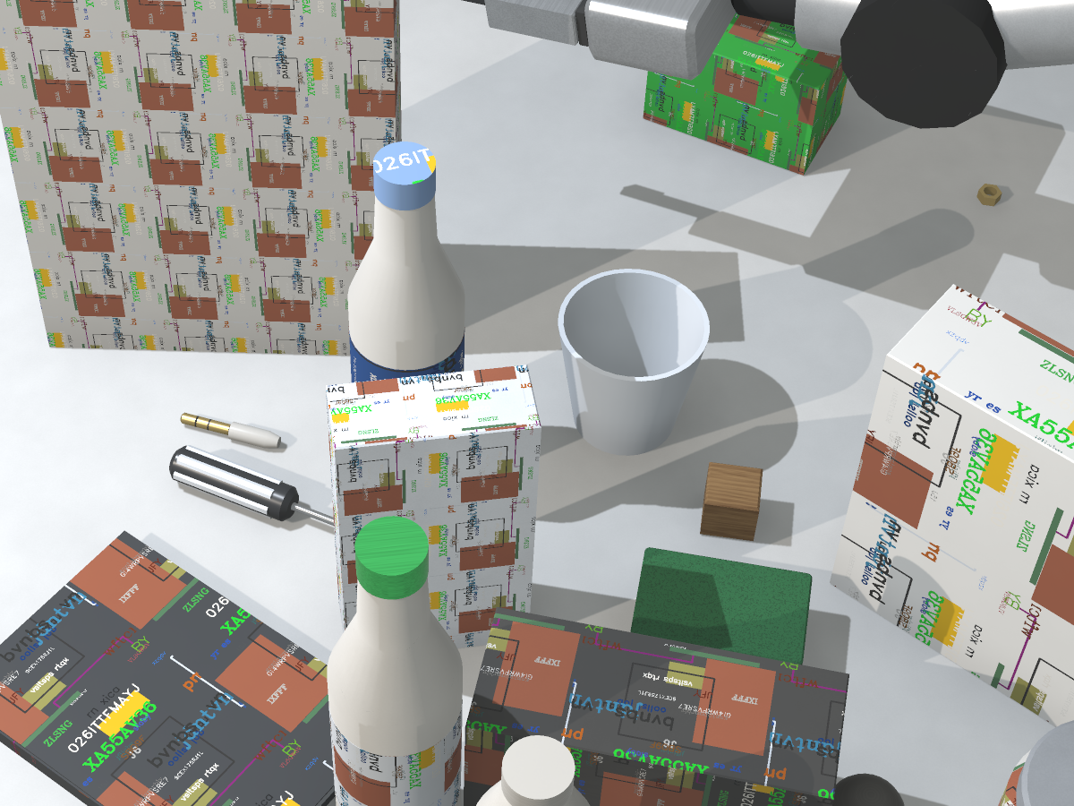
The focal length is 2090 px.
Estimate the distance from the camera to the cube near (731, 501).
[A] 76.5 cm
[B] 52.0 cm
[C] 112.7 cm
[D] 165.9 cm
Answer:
[C] 112.7 cm
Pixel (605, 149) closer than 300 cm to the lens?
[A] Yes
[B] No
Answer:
[A] Yes
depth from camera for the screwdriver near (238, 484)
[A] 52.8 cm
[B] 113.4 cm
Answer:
[B] 113.4 cm
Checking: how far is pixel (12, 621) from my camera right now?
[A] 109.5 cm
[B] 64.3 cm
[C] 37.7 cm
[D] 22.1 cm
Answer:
[A] 109.5 cm
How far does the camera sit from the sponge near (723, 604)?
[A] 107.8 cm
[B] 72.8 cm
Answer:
[A] 107.8 cm
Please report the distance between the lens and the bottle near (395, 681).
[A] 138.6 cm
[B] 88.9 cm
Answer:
[B] 88.9 cm
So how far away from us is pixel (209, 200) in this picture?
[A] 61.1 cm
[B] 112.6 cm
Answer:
[B] 112.6 cm
